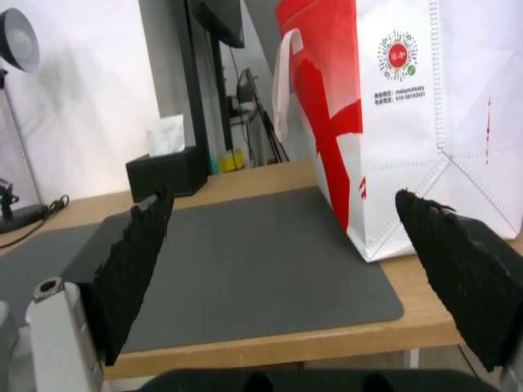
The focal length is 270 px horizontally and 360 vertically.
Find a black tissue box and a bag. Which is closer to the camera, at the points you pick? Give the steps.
Black tissue box: pixel (178, 170), depth ≈ 75.6 cm
Bag: pixel (409, 85), depth ≈ 31.4 cm
Comparison: 31.4 < 75.6
Closer: bag
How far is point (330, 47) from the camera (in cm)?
33.8
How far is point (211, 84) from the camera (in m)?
1.43
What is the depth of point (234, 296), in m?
0.36
